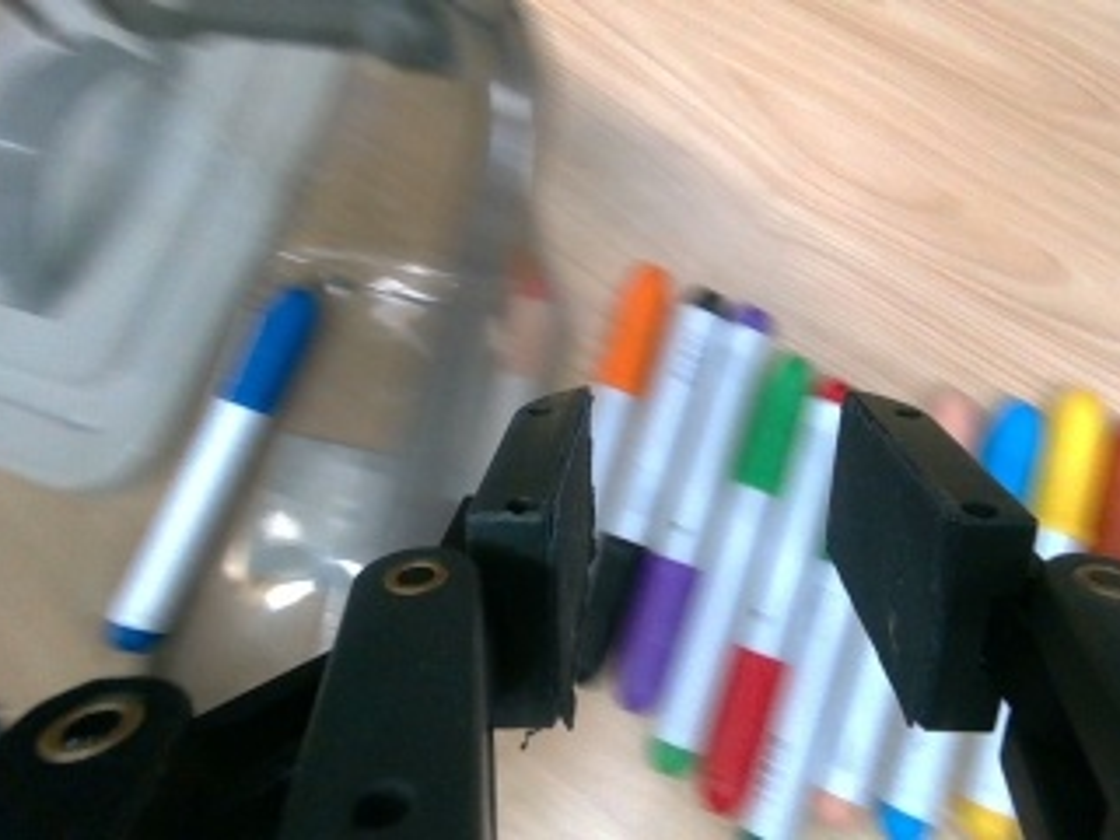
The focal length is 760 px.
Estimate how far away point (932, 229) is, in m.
0.269
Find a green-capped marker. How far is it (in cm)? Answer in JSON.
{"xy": [761, 509], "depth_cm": 24.0}
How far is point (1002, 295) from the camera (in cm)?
26.0
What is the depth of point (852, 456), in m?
0.104
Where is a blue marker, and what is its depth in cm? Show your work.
Location: (208, 463)
Opposite edges: (126, 648), (304, 287)
Size in the image = √((304 - 126)² + (648 - 287)²) = 402 px
Actual size ≈ 13.8 cm
Distance from the camera = focal length × actual size / size in the image = 760 × 13.8 / 402 = 26.1 cm
